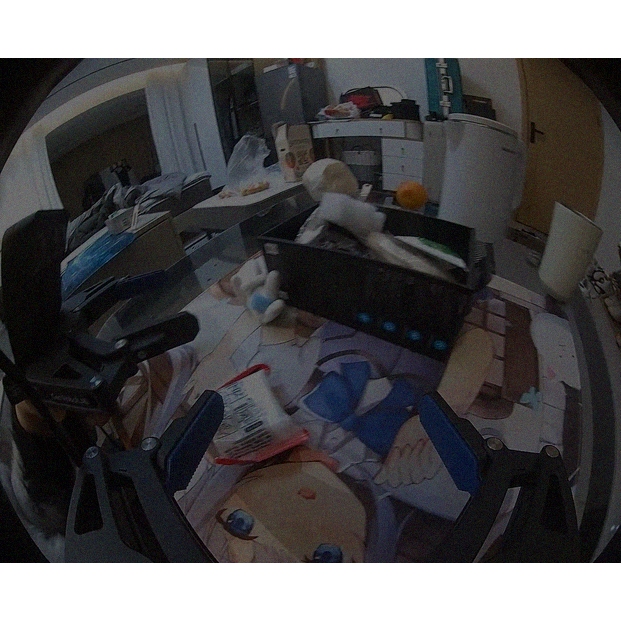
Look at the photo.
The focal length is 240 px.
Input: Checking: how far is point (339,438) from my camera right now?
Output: Approximately 14.4 centimetres.
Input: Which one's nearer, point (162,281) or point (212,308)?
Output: Point (162,281) is in front.
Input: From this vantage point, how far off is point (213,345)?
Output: Approximately 21.0 centimetres.
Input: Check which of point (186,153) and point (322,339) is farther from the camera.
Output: Point (186,153).
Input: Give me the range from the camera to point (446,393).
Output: It's about 15.6 centimetres away.
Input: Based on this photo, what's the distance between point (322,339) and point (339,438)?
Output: Close to 8.7 centimetres.
